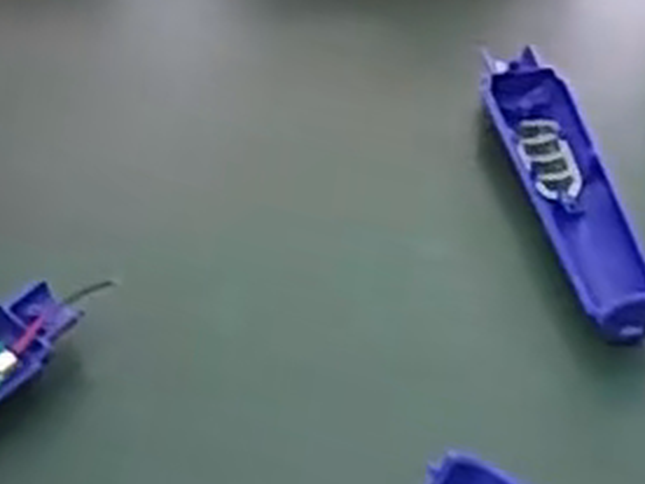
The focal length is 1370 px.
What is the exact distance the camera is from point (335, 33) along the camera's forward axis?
79.5 cm

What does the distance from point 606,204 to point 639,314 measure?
0.221ft

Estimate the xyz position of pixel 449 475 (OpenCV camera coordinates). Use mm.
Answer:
(22, 41, 252)

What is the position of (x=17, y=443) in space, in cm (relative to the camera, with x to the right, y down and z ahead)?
(-12.0, 7.9, 54.2)

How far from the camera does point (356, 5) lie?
791 mm

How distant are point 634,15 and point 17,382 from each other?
0.417m

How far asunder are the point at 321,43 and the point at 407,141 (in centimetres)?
7.7

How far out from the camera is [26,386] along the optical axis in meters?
0.539

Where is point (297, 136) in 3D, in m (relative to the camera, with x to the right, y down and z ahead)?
(-0.014, -0.062, 0.808)

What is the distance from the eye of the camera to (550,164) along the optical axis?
2.051ft

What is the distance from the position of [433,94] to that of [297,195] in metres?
0.099

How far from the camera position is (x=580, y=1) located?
77.4 centimetres

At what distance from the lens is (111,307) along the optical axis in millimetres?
562

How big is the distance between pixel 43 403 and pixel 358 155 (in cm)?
31.8

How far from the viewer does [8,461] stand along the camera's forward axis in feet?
1.771

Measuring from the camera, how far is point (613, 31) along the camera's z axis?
77.2cm

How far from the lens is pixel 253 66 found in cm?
79.3
